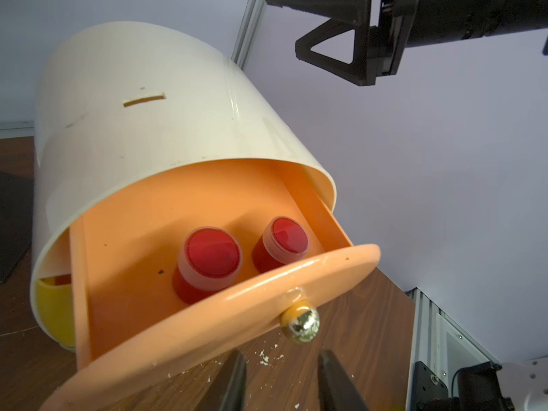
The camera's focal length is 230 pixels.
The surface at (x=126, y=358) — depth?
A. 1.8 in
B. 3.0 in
B. 3.0 in
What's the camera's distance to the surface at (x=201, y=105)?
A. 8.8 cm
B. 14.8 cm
B. 14.8 cm
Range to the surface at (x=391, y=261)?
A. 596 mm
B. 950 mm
A. 596 mm
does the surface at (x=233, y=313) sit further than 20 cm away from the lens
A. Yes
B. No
B. No
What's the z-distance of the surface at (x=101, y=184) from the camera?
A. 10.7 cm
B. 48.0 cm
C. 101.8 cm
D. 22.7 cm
A. 10.7 cm
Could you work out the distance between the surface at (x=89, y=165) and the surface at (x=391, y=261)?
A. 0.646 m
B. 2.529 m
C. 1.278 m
A. 0.646 m
